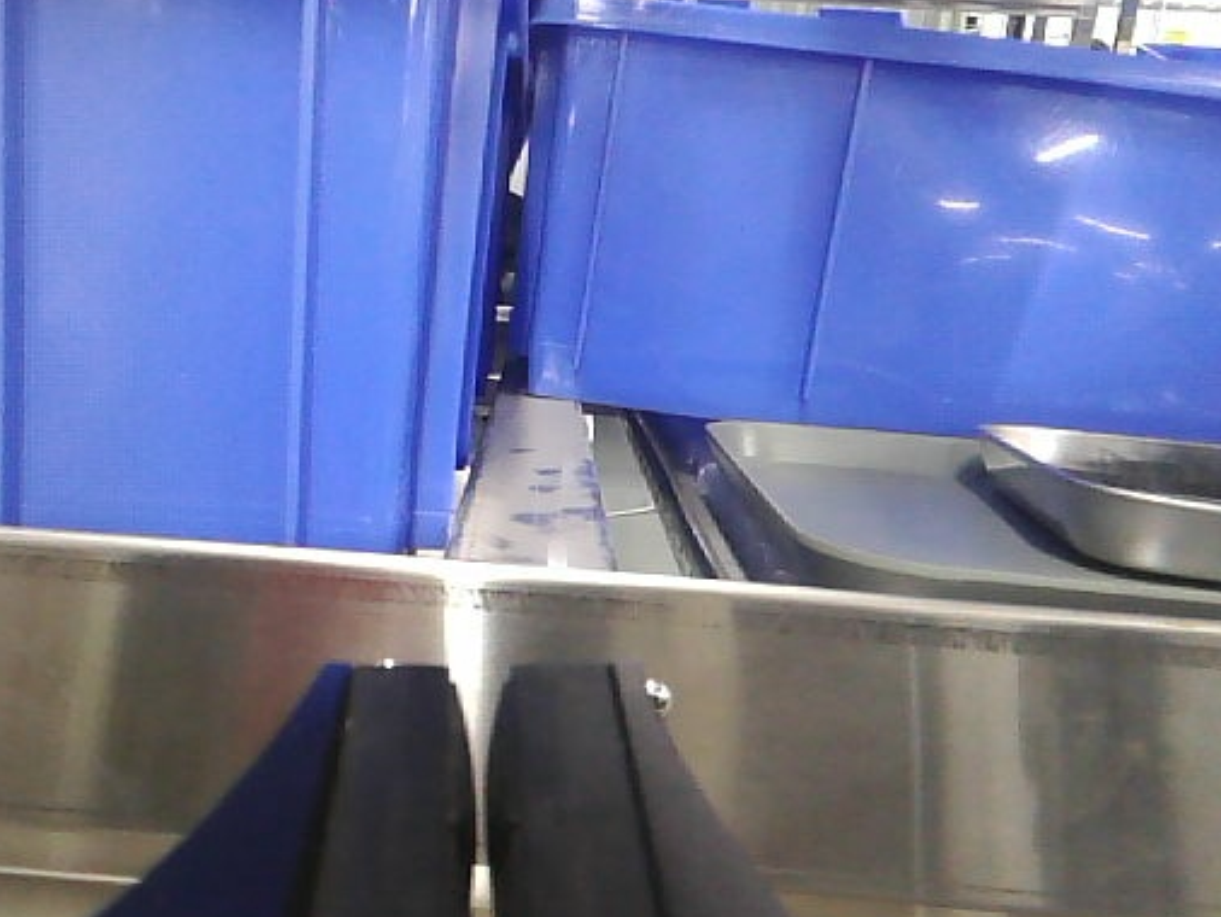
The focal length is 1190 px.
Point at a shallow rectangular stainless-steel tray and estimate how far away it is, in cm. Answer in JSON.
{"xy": [1147, 505], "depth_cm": 37.0}
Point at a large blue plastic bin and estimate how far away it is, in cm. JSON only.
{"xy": [853, 223], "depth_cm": 51.5}
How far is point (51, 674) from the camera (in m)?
0.26
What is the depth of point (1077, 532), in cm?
39.1
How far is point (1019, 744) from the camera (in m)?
0.26
